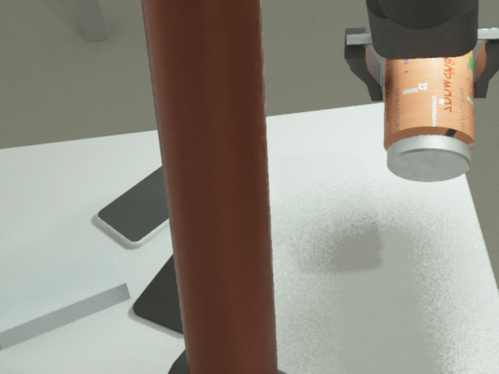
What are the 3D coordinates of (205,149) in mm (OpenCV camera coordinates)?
(-25, -22, 607)

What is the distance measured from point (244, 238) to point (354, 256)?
401mm

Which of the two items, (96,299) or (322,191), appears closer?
(96,299)

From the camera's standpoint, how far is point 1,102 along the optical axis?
2.522m

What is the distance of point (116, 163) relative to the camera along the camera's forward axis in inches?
46.46

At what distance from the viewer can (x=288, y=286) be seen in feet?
3.363

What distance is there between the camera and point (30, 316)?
1003 millimetres

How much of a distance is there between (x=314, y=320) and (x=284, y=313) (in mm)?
30

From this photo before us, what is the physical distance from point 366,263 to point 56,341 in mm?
308

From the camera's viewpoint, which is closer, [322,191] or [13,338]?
[13,338]

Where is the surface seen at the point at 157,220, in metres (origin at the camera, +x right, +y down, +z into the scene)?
(-0.096, 0.035, 1.097)

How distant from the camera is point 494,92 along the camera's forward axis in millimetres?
2343

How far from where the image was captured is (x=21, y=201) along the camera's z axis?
1.154 metres

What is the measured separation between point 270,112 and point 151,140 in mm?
1198

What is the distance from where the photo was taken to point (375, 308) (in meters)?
0.993

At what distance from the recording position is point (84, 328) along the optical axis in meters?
1.017

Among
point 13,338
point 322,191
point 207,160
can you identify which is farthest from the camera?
point 322,191
